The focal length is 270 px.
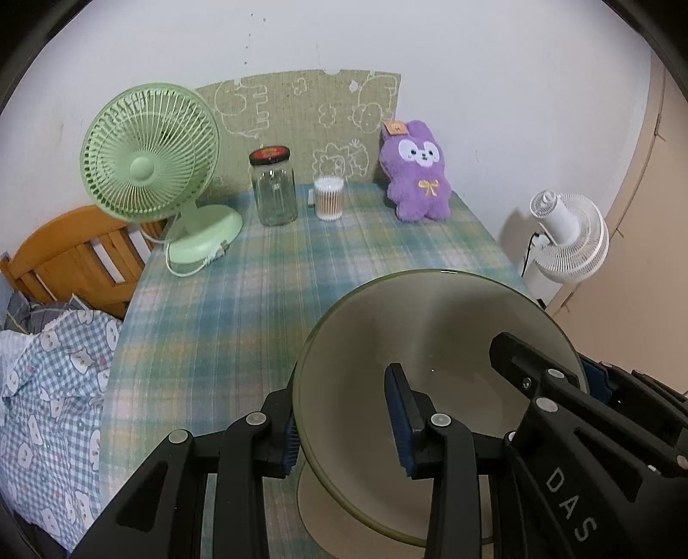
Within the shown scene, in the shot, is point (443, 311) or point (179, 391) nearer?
point (443, 311)

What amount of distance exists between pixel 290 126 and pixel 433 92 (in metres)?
0.313

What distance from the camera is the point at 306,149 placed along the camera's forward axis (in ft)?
1.612

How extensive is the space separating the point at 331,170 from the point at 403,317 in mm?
510

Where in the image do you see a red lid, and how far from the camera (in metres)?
[270, 155], 0.379 metres

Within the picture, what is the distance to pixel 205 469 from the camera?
61mm

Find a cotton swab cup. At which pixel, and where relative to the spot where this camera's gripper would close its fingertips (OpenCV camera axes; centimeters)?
(329,198), offset (-3.1, -21.6, 31.7)

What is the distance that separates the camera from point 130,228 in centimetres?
50.1

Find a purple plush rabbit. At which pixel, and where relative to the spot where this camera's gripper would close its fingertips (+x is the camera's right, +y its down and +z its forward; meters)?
(417, 172), offset (0.134, -0.275, 0.315)

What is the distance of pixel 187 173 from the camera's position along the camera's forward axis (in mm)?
275

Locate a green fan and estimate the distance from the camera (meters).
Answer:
(151,164), 0.229 meters

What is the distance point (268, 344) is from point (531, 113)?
0.808 m

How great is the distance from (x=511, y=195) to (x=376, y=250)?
55.7 cm

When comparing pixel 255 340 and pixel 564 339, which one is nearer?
pixel 564 339

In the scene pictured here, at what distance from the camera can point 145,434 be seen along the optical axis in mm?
225

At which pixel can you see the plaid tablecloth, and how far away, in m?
(258,301), 0.363 m

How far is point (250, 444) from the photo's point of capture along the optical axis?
0.208 ft

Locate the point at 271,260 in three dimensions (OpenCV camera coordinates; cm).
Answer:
(-12.3, -6.4, 41.7)

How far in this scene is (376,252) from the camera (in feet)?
1.427

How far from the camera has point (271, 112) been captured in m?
0.410

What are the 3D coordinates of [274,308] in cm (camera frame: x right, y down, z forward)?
(-9.9, 1.2, 35.5)

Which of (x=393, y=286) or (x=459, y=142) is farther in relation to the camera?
(x=459, y=142)
